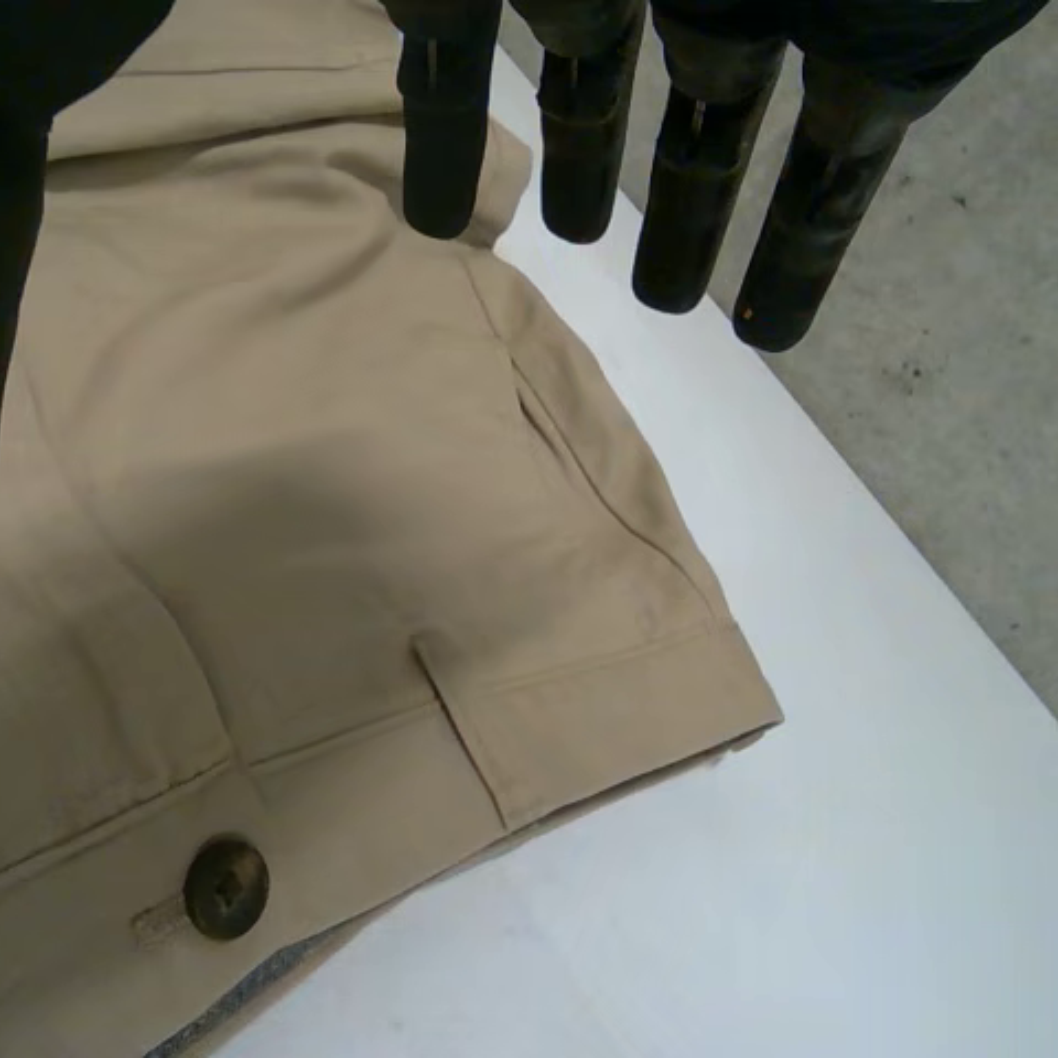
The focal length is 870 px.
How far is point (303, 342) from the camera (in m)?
0.304
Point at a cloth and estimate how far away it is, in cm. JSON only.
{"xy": [331, 583], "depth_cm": 25.8}
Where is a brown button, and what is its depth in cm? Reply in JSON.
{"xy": [230, 882], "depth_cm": 19.0}
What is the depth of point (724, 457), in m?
0.522
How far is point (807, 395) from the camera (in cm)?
68.1
